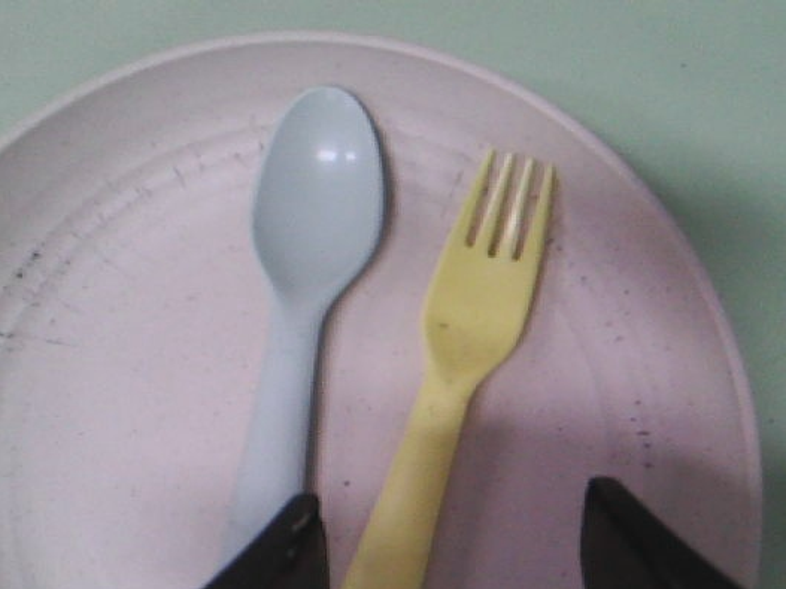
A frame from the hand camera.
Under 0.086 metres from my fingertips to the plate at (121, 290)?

no

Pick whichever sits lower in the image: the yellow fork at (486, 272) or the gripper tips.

the gripper tips

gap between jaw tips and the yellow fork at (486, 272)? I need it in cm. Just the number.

8.4

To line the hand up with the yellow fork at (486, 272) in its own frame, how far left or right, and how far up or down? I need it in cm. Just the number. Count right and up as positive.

(0.6, 2.2)

